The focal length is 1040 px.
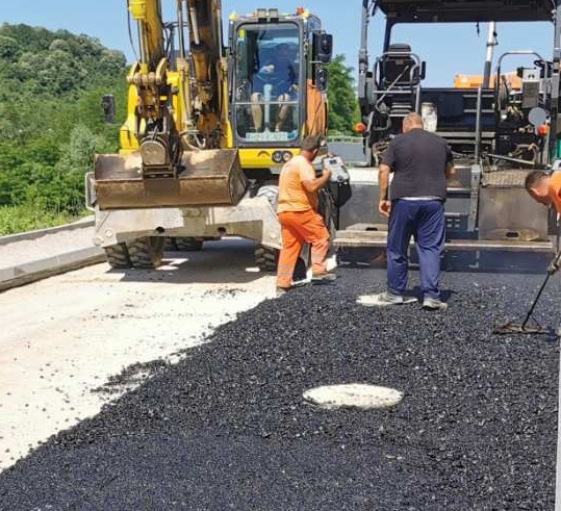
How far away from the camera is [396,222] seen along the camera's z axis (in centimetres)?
891

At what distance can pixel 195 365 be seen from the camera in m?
6.87

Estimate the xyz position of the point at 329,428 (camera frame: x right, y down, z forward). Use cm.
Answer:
(25, 89, 556)

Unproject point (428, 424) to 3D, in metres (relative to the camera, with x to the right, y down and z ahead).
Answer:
(0.77, 0.88, 5.63)

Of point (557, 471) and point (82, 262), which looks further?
point (82, 262)

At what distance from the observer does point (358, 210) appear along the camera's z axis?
11031 millimetres

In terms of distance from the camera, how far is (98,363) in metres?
7.40

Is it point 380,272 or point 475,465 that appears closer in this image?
point 475,465

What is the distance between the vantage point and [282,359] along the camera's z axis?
23.1 ft

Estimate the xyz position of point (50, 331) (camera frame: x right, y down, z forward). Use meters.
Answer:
(-1.87, 0.61, 8.50)

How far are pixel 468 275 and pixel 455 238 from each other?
41 centimetres

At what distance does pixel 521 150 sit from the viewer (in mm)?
11139

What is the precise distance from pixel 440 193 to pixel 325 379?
270 cm

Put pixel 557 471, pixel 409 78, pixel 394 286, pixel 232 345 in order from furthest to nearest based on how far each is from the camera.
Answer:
pixel 409 78 → pixel 394 286 → pixel 232 345 → pixel 557 471

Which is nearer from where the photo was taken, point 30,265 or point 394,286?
point 394,286

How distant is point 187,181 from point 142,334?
2.16 meters

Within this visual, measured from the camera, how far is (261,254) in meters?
11.3

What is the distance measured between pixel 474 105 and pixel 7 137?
39932 mm

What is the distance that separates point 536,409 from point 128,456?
7.37ft

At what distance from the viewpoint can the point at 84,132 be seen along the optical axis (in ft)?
120

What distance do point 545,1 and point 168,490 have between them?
7805mm

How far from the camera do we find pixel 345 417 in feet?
18.9

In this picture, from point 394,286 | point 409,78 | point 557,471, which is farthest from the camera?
point 409,78
